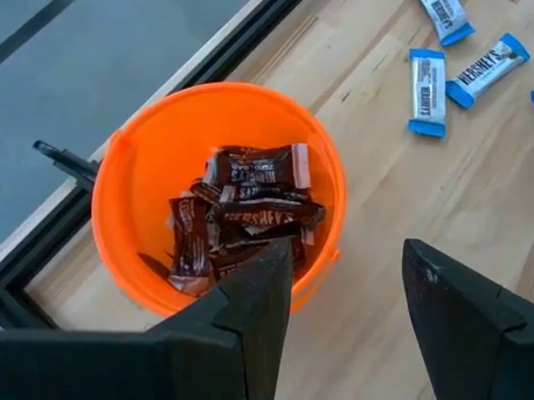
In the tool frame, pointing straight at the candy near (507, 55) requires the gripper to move up.
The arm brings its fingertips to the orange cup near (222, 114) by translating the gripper 8 cm to the left, 2 cm up and 17 cm forward.
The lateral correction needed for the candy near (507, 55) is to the right.
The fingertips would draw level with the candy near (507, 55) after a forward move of 29 cm.
